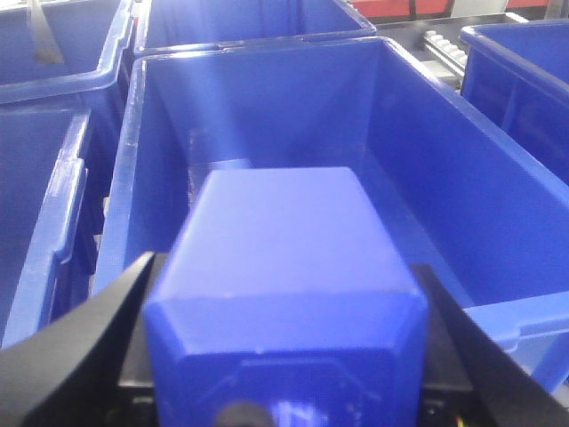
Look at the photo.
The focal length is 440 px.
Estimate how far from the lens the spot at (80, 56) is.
Somewhere near 0.774 m.
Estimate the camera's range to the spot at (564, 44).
Close to 0.658 m.
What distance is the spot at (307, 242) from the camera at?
Somewhere near 0.086 m.
